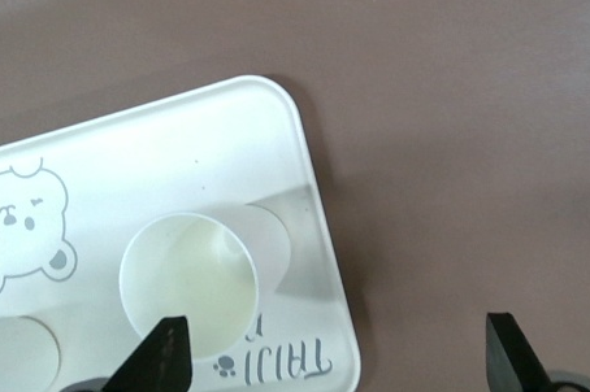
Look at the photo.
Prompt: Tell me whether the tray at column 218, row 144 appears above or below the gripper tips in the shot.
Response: The tray at column 218, row 144 appears above the gripper tips in the shot.

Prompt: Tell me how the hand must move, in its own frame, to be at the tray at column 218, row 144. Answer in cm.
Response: It's 8.8 cm left, 3.6 cm up and 17.6 cm forward in the gripper's frame.

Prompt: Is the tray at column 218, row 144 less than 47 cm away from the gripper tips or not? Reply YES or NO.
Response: YES

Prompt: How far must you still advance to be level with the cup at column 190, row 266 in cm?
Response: Close to 16.1 cm.

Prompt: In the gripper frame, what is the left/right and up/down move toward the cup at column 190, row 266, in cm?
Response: The sideways and vertical offset from the gripper's axis to the cup at column 190, row 266 is 10.6 cm left and 4.2 cm down.

